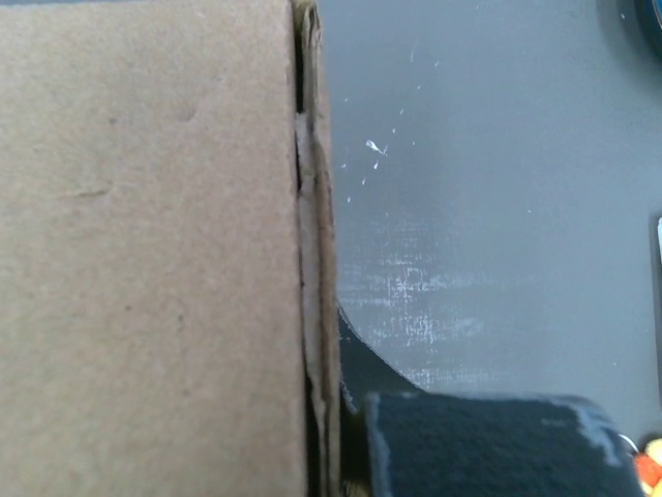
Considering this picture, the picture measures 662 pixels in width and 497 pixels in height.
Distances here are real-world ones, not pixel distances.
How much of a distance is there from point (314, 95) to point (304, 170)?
0.013 m

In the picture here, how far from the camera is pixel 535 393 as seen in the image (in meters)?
0.231

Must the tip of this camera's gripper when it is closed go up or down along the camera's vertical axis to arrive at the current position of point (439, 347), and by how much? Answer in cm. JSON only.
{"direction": "down", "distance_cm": 3.4}

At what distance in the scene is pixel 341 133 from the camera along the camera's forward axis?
0.228 m

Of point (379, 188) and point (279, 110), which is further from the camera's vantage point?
point (379, 188)

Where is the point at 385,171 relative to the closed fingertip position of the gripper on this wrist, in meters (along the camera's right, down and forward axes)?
(0.034, -0.066, 0.081)

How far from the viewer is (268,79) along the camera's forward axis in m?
0.063

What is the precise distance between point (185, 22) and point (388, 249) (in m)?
0.176

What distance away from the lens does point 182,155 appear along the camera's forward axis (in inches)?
2.34

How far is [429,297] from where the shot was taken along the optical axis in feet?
0.752

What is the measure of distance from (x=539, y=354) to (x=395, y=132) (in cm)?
15.2

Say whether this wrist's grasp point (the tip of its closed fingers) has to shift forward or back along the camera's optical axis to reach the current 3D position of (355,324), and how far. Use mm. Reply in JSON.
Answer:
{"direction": "forward", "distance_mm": 77}

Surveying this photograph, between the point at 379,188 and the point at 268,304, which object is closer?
the point at 268,304

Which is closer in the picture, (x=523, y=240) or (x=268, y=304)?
(x=268, y=304)

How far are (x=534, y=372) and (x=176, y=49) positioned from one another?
24.2cm

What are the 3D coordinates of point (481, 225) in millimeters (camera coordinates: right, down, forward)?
(86, -15, 232)

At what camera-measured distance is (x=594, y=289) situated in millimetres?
234

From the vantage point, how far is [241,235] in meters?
0.057

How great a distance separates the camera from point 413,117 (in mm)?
231

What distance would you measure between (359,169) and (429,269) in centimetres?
6.9

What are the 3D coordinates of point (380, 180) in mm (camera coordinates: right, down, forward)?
(28, -40, 229)

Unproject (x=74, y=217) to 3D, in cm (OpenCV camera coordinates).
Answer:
(-3.6, -0.5, 5.7)

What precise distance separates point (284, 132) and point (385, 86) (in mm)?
190

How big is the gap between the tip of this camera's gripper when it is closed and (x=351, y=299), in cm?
7.9

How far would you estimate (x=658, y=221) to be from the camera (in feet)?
0.778
